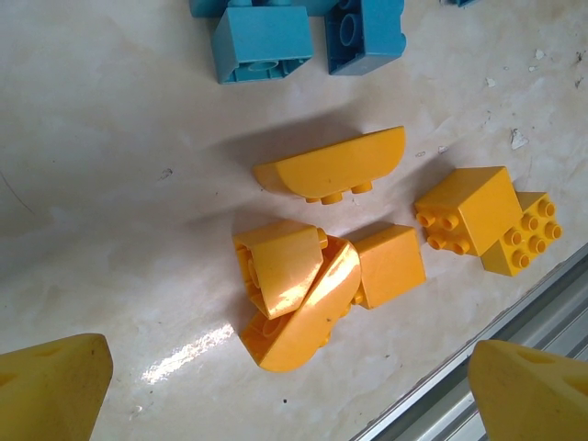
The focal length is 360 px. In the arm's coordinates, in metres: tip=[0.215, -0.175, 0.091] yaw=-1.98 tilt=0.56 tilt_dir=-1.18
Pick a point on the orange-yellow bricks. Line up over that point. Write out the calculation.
Orange-yellow bricks: at (301, 293)
Where the gripper would land: (221, 286)
Error right in the picture ≈ 0.027 m
Error up in the picture ≈ 0.002 m
Picture right, in the arm's axes = (cos(yaw), sin(yaw)) = (cos(-1.98), sin(-1.98)) = (-0.398, -0.917)
Picture up, in the arm's axes = (-sin(yaw), cos(yaw)) = (0.917, -0.398)
Move = error right * picture right + error up * picture up = 0.027 * (-0.398, -0.917) + 0.002 * (0.917, -0.398) = (-0.009, -0.026) m
New position = tip + move = (0.215, -0.175) + (-0.009, -0.026) = (0.206, -0.201) m
Distance to move = sqrt((-0.009)^2 + (-0.026)^2) = 0.028 m
Lined up before the move (within 0.02 m)? 0.028 >= 0.02, so no
